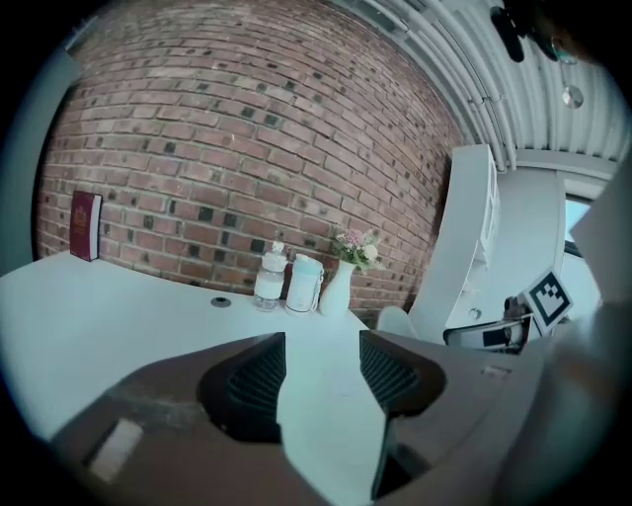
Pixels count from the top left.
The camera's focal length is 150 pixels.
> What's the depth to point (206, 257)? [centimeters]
Depth: 40.0 centimeters.
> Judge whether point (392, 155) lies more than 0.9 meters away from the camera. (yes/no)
no
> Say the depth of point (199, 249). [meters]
That's 0.386 meters.
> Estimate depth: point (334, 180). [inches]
Somewhere near 19.8 inches.
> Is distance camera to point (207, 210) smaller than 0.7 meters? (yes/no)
yes
